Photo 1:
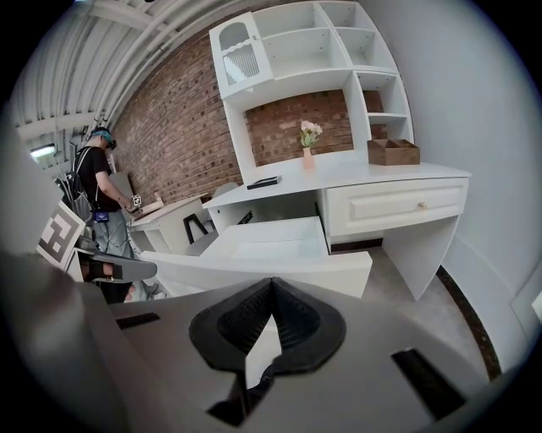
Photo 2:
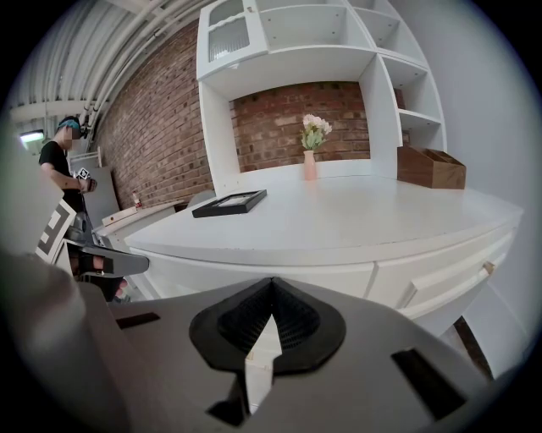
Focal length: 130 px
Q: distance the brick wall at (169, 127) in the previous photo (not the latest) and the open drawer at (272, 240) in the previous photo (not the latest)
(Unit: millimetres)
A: around 1580 millimetres
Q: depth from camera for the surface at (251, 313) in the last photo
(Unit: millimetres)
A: around 77 millimetres
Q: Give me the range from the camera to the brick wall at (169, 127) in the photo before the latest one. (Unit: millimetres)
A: around 974 millimetres
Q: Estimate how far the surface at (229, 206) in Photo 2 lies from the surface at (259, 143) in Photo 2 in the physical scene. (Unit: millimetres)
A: around 623 millimetres
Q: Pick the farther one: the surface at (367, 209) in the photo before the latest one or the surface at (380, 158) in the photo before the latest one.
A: the surface at (380, 158) in the photo before the latest one
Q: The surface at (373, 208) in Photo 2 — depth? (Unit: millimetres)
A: around 144 millimetres
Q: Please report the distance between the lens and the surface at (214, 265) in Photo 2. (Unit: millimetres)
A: around 112 millimetres
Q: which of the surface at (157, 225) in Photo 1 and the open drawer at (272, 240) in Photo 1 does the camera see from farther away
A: the surface at (157, 225) in Photo 1
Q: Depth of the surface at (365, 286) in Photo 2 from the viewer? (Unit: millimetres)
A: around 88 millimetres
